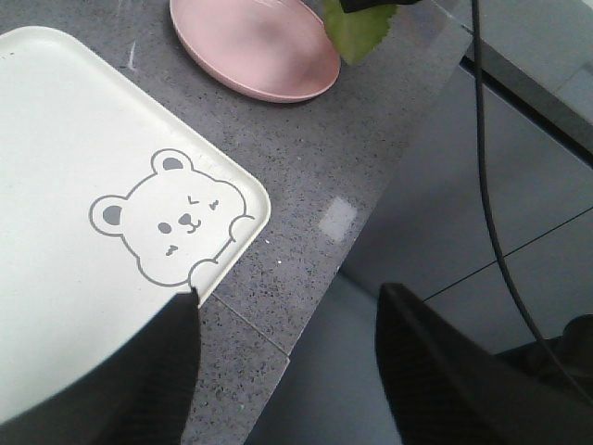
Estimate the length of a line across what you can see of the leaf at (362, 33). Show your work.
Real size ≈ 5.4 cm
Edges: (326, 30), (385, 35)
Apparent size = sqrt((385 - 326)^2 + (35 - 30)^2) = 59 px
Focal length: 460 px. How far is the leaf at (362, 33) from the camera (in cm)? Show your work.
Depth = focal length * real size / apparent size = 460 * 5.4 / 59 = 42.1 cm
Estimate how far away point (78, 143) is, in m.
0.362
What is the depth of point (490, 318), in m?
1.191
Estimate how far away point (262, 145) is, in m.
0.445
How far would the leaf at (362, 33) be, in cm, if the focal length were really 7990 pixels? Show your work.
Depth = focal length * real size / apparent size = 7990 * 5.4 / 59 = 731.3 cm
